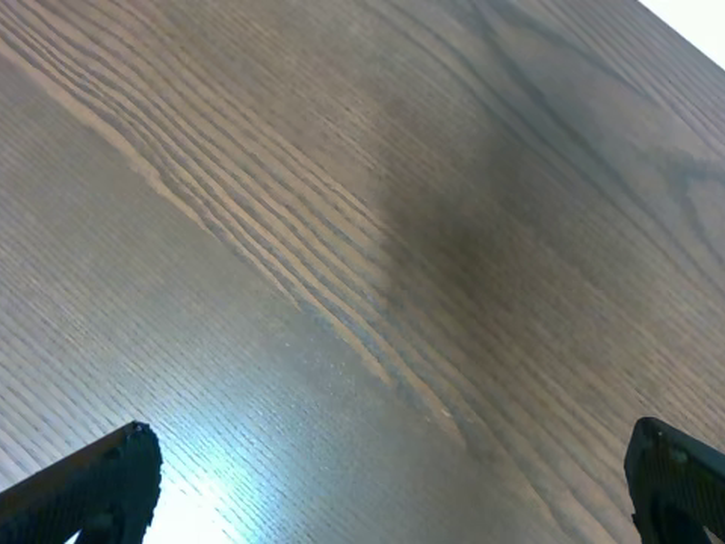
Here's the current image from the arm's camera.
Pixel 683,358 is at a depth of 13 inches.
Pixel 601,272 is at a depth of 13 inches.
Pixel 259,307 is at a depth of 12 inches.
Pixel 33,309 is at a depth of 12 inches.
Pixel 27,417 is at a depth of 12 inches.
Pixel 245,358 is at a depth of 12 inches.
